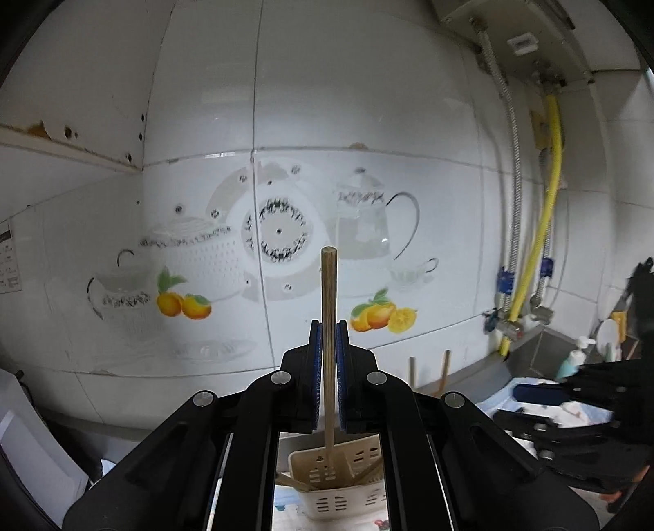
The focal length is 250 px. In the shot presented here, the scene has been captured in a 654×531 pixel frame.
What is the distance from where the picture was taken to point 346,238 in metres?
0.283

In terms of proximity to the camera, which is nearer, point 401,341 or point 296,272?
point 296,272

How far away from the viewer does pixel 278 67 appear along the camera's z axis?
0.216 m

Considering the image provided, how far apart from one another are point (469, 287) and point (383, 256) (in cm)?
17.9

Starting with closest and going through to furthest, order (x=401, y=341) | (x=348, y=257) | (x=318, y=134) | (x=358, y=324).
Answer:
(x=318, y=134), (x=348, y=257), (x=358, y=324), (x=401, y=341)

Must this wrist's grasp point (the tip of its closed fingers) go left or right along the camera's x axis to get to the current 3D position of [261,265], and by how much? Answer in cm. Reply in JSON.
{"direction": "left", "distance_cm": 7.2}

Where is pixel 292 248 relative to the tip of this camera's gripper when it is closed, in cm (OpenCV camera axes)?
(-4.0, -5.2, 13.6)

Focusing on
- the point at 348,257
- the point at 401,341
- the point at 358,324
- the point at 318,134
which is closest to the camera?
the point at 318,134

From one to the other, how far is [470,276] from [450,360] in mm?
154

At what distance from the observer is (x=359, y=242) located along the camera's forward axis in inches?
11.34

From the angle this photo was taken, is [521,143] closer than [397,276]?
No

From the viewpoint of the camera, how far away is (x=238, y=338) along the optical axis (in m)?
0.269

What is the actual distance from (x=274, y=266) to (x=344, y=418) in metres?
0.212

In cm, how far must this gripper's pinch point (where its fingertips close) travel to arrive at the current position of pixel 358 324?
18.8

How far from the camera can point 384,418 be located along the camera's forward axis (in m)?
0.065

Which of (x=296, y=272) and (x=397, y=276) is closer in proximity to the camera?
(x=296, y=272)

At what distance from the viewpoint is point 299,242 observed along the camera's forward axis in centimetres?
26.8

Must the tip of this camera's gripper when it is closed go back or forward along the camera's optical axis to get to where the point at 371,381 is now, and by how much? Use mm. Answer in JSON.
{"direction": "back", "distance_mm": 54}

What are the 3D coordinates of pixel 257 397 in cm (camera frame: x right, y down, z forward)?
(-2.2, 4.1, 6.7)

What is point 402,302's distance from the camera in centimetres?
32.5

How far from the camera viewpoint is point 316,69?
0.229 meters

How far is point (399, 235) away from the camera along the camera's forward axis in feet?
0.992

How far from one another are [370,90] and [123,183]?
1.001ft

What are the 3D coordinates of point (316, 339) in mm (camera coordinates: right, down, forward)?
(-6, 33, 108)

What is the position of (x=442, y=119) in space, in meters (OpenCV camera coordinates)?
(0.159, -0.205, 0.288)

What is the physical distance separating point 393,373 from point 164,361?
0.324 m

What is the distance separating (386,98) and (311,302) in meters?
0.269
